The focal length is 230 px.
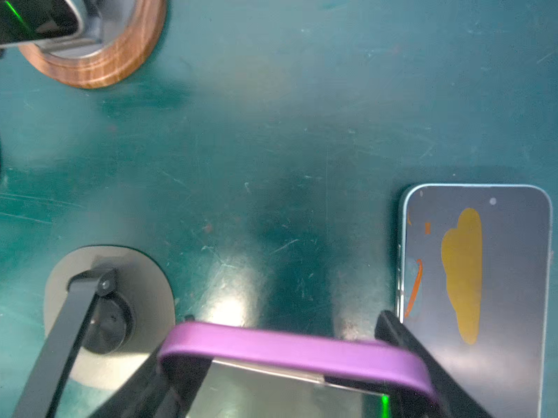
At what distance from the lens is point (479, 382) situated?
0.128 m

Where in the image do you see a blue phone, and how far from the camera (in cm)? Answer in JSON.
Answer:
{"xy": [474, 289], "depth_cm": 12.5}

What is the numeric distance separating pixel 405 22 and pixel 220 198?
0.442 ft

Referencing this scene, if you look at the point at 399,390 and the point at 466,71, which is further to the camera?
the point at 466,71

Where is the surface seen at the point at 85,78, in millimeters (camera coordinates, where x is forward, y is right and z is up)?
(128, -109, 69)

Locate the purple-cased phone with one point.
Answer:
(293,347)

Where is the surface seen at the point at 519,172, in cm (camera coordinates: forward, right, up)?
(12.3, 12.9, 1.8)

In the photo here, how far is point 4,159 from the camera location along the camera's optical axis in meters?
0.143

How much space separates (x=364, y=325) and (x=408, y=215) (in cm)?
6.3

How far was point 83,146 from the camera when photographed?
0.139m

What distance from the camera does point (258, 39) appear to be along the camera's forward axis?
12.5 cm

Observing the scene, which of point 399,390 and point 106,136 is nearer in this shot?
point 399,390

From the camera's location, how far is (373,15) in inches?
4.70

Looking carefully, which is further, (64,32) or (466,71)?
(466,71)

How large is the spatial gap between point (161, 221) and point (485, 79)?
0.633 feet

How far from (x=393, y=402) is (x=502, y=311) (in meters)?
0.086

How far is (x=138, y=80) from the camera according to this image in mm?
133

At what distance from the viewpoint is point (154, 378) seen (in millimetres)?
69

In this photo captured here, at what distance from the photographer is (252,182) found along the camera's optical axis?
133 millimetres
